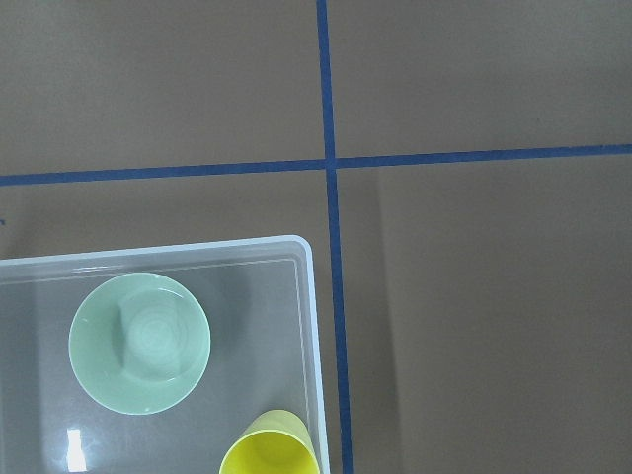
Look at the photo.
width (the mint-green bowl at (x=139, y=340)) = 11.8 cm
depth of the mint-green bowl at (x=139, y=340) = 43.0 cm
